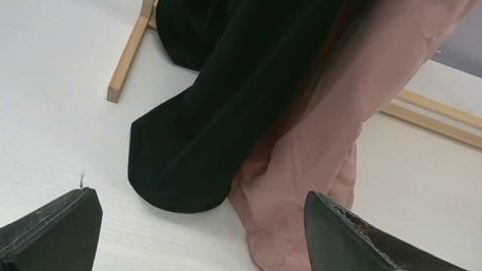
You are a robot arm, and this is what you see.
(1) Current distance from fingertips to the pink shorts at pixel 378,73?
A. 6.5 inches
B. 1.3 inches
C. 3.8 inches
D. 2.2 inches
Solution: A.
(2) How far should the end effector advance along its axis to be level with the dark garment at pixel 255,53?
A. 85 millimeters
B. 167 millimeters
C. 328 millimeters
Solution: B.
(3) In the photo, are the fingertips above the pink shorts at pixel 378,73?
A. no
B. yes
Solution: A.
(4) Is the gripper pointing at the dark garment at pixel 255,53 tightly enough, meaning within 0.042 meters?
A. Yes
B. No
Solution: B.
